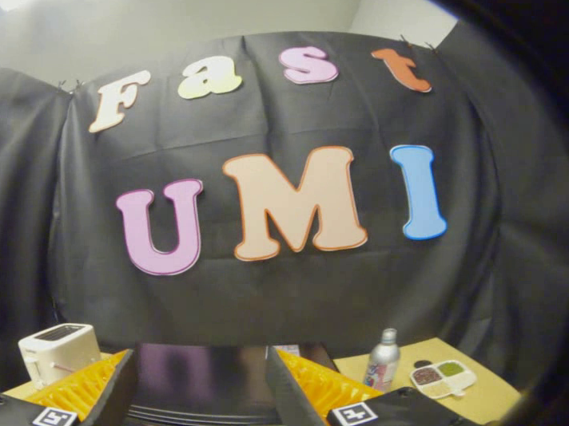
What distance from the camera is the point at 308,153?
2.301ft

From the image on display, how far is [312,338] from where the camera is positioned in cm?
63.3

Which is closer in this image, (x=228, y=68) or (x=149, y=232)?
(x=149, y=232)

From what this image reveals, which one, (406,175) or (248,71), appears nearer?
(406,175)

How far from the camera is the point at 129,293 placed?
0.655 meters

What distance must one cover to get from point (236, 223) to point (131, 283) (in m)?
0.390

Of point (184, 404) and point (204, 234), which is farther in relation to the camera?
point (204, 234)

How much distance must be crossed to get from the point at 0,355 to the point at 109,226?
0.642 metres

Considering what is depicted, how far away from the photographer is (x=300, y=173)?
690mm

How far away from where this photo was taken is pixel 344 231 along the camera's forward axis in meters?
0.668

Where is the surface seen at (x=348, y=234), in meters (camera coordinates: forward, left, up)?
(0.667, -0.167, -0.059)

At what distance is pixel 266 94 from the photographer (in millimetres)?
748

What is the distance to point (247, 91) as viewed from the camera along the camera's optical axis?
755 mm

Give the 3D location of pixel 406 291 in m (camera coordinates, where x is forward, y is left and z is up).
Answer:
(0.655, -0.362, -0.228)

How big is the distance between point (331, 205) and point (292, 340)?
0.421 meters

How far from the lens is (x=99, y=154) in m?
0.746

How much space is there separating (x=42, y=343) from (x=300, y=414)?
59.8cm

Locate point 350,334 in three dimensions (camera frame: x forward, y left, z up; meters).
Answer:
(0.635, -0.205, -0.364)

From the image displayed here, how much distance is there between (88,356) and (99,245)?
422 mm

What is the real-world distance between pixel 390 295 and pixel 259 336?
0.386 meters

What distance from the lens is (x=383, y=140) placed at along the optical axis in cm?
70.9
